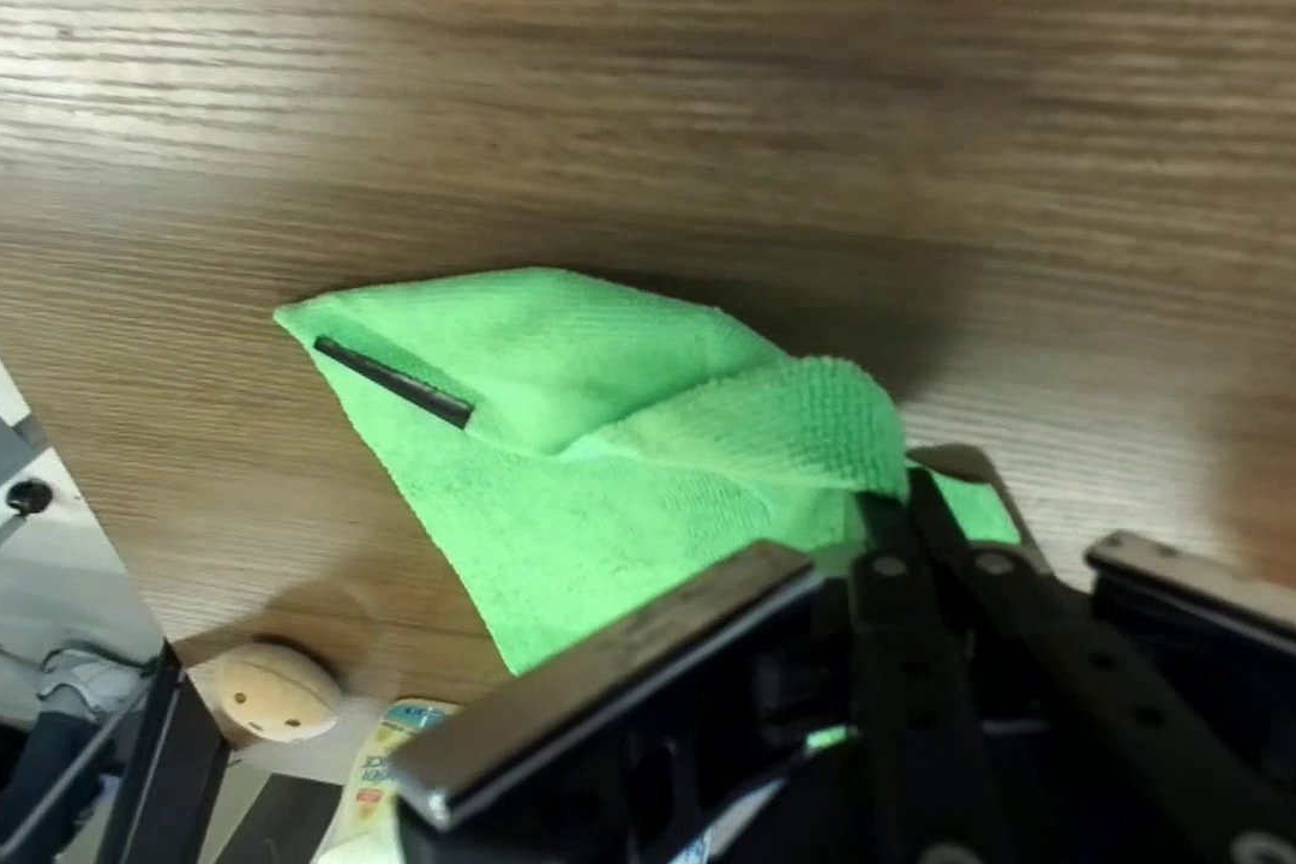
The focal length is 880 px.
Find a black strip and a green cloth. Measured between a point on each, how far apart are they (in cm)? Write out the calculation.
Black strip: at (397, 382), depth: about 25.6 cm
Green cloth: at (622, 391), depth: about 23.3 cm
Offset across the image: about 6.9 cm
Depth offset = 25.6 - 23.3 = 2.3 cm
Distance = sqrt(offset across the image^2 + depth offset^2) = sqrt(6.9^2 + 2.3^2) = 7.3 cm
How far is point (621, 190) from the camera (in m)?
0.228
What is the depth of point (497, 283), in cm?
23.4
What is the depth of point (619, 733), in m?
0.094
